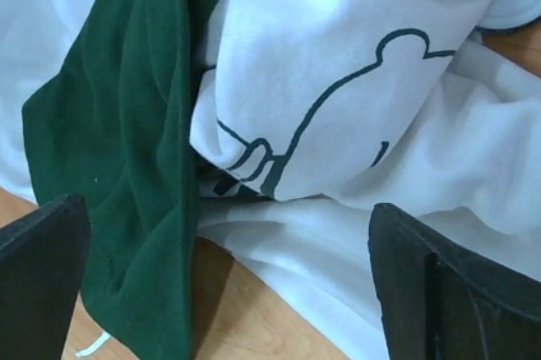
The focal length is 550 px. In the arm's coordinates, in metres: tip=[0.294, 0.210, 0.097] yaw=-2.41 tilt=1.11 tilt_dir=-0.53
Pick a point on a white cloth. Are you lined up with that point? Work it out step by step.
White cloth: at (499, 165)
Spot straight below the gripper: (326, 211)
Offset right in the image ≈ 0.063 m
Offset up in the image ≈ 0.012 m
Image right, in the arm's axes = (cos(yaw), sin(yaw)) = (cos(-2.41), sin(-2.41)) = (-0.744, -0.668)
Image up, in the arm's axes = (-sin(yaw), cos(yaw)) = (0.668, -0.744)
Move = offset right · image right + offset up · image up = 0.063 · (-0.744, -0.668) + 0.012 · (0.668, -0.744) = (-0.039, -0.051) m
Goal = tip + move = (0.294, 0.210) + (-0.039, -0.051) = (0.255, 0.159) m
Distance to move = √((-0.039)² + (-0.051)²) = 0.064 m
Lined up (within 0.02 m)? 0.064 ≥ 0.02, so no
